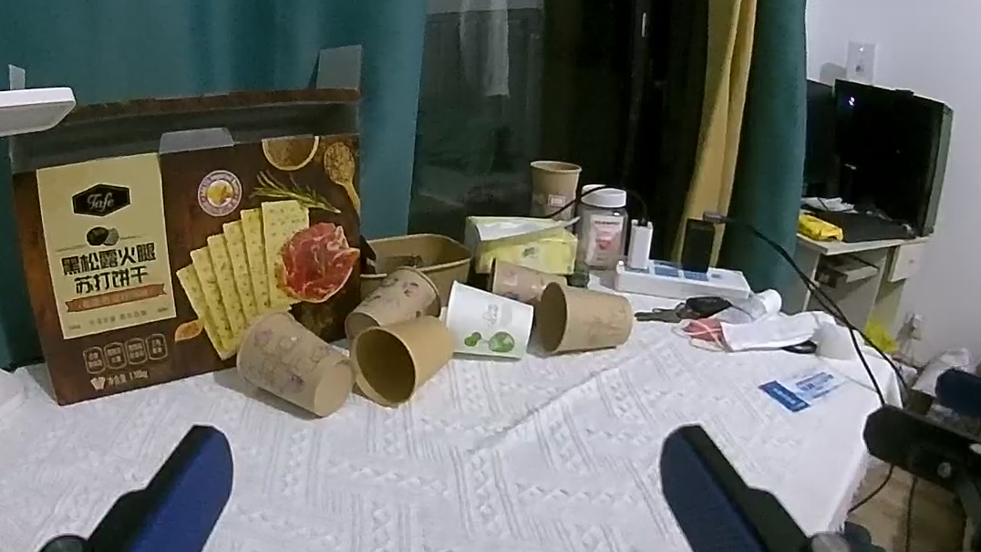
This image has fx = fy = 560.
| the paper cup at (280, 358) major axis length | 4.0 in |
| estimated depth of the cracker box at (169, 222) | 17.4 in |
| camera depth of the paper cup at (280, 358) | 17.5 in |
